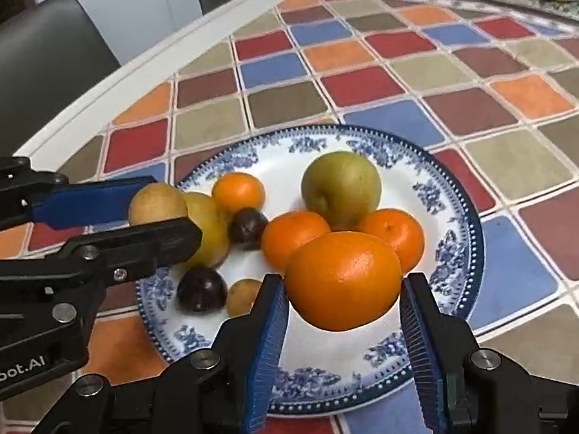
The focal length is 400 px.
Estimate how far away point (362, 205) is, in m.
0.224
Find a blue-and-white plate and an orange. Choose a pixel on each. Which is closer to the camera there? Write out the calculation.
Blue-and-white plate: at (329, 372), depth: about 17.6 cm
Orange: at (396, 227), depth: about 20.6 cm
Compare the depths: 17.6 < 20.6
Answer: blue-and-white plate
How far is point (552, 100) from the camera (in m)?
0.343
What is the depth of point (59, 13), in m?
0.632
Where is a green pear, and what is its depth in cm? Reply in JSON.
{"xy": [343, 180], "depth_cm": 22.4}
